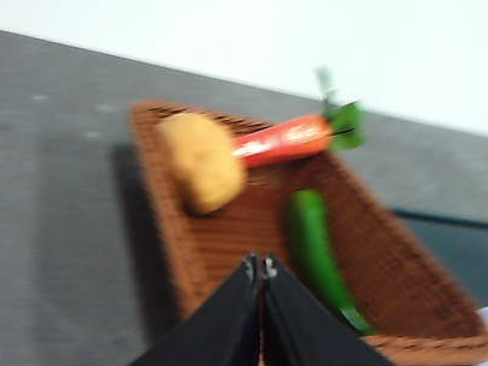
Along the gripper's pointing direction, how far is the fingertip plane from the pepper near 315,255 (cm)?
22 centimeters
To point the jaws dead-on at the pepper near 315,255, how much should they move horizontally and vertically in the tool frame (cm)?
4 centimeters to the right, 12 centimeters down
